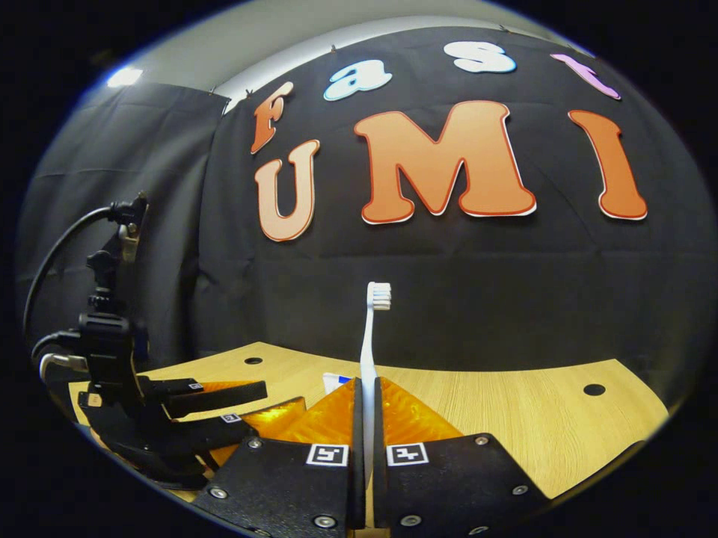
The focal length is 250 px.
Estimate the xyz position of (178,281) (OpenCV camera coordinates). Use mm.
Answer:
(-768, 51, 805)

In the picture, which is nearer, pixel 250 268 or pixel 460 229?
pixel 460 229

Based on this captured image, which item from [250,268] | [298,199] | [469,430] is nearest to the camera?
[469,430]

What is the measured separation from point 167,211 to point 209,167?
11.62 inches

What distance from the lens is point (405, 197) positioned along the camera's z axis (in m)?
0.490

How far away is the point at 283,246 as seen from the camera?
0.699 metres

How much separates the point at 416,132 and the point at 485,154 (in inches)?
6.33

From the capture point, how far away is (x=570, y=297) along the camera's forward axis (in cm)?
33.6

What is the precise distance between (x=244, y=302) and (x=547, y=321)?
93.9 cm

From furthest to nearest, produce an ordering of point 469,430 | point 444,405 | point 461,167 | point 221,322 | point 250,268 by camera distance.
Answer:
point 221,322, point 250,268, point 461,167, point 444,405, point 469,430

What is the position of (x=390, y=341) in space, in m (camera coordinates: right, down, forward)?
(0.077, 0.203, 0.568)

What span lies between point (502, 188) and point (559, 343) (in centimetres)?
39.2

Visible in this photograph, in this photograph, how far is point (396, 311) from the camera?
54.9 cm

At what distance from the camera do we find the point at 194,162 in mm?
799

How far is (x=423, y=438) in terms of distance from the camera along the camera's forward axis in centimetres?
7.0

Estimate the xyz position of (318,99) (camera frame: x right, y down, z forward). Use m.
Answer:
(-0.131, -0.607, 0.567)

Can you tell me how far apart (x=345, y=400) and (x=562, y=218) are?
486 mm

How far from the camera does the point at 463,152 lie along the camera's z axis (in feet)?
1.309

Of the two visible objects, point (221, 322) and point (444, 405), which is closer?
point (444, 405)

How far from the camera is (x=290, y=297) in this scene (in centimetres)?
70.4

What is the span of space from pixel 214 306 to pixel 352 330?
26.44 inches

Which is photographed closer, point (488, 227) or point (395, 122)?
point (488, 227)

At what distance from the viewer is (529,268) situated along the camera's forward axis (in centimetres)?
38.0
